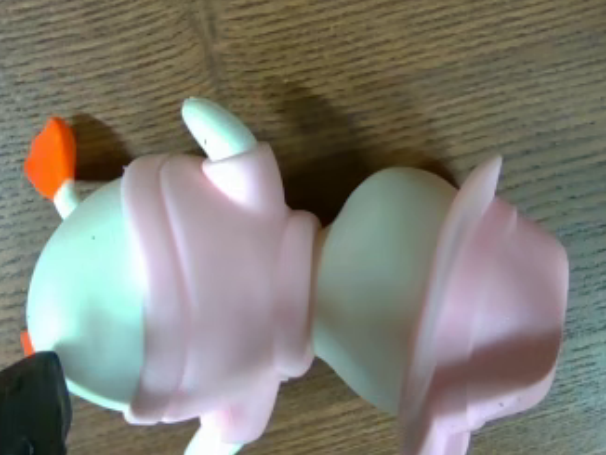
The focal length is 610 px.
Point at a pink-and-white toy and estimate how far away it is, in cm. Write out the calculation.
Position in the image: (197, 286)
Edges: (32, 277), (563, 302)
Span in the image = sqrt((563 - 32)^2 + (302 - 277)^2) = 532 px
True span: about 10.0 cm
Distance from the camera = focal length * true span / span in the image = 610 * 10.0 / 532 = 11.5 cm
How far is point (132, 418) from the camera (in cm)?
11.2
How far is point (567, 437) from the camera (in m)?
0.168
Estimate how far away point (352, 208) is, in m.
0.124
